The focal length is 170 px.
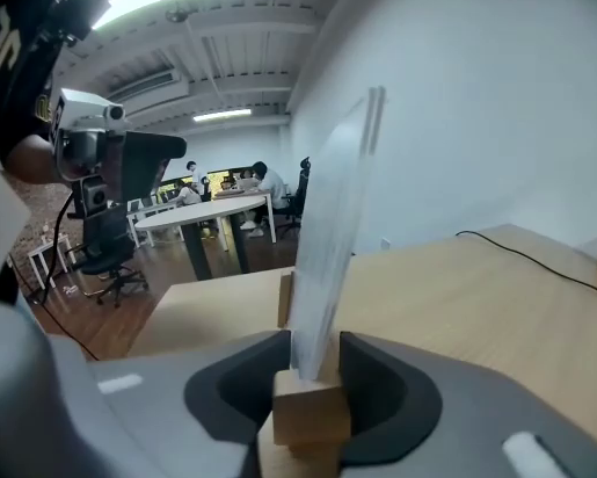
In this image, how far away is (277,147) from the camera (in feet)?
14.734

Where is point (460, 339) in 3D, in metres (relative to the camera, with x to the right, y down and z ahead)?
(0.151, 0.094, 0.110)

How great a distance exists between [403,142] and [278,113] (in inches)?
171.13

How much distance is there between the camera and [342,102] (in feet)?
4.726

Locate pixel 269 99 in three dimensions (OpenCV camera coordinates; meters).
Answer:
(-0.760, -3.391, 3.665)

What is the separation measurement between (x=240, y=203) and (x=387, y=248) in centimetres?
109.2

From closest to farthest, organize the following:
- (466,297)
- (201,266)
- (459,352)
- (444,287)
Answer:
(459,352)
(466,297)
(444,287)
(201,266)

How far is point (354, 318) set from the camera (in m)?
0.165

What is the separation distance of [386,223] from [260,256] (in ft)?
5.274

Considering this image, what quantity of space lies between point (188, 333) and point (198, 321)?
1.9 cm

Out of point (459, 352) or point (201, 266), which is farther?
point (201, 266)

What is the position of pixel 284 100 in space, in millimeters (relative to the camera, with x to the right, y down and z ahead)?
(-403, -3430, 3757)

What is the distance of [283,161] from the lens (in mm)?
4599

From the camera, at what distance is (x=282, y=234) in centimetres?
293.0

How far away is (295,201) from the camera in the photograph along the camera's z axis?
279.0cm

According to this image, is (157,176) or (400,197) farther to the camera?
(400,197)

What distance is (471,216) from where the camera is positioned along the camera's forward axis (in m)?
0.547

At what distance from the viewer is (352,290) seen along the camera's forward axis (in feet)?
0.685

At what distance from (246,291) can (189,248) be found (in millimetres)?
1114

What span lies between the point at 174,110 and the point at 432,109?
5.202m

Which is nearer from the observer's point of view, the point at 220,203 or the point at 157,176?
the point at 157,176

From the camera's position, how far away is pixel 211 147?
4.260 metres

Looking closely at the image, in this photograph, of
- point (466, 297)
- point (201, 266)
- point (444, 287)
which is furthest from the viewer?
point (201, 266)
